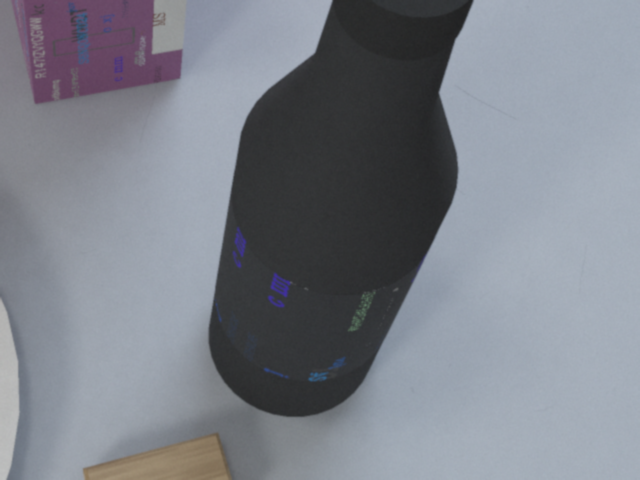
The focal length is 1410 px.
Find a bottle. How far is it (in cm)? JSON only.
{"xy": [335, 205], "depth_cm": 35.4}
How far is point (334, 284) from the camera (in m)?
0.382
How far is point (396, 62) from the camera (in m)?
0.308
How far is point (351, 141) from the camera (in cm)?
33.9
